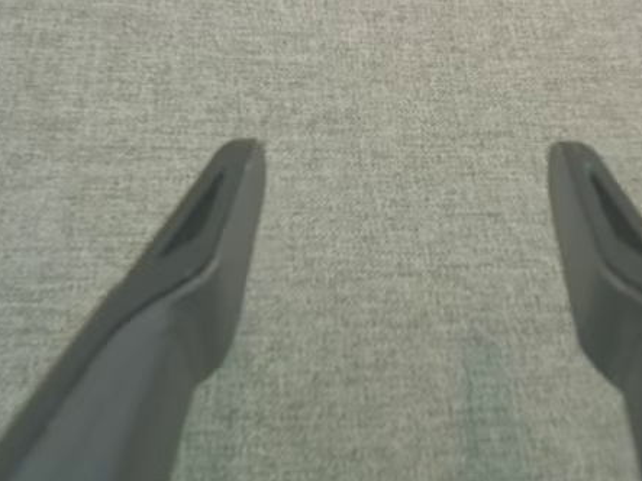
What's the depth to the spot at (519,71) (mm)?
165 mm.
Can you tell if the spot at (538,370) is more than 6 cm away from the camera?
Yes.
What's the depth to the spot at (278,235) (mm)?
144 mm.
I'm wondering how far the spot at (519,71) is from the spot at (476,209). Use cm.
4.1 cm.
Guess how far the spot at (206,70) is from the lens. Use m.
0.160 m.
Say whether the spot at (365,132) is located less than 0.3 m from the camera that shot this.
Yes.
